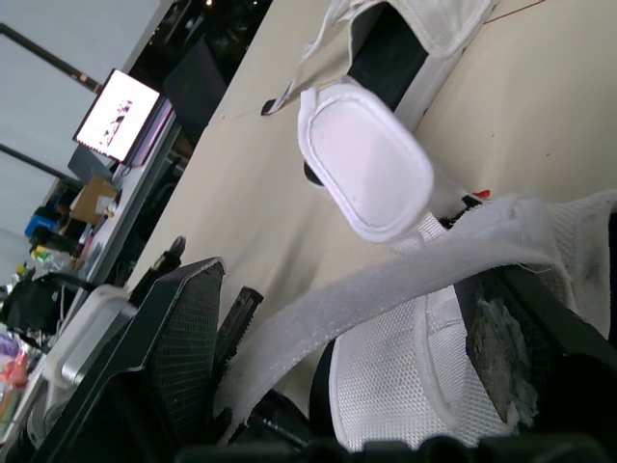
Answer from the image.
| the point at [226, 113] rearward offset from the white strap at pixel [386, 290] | 56.4 centimeters |
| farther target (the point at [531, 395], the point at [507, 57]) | the point at [507, 57] |
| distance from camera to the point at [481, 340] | 7.9 centimeters |
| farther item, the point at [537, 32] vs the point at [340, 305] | the point at [537, 32] |
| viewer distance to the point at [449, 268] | 7.4 centimeters |
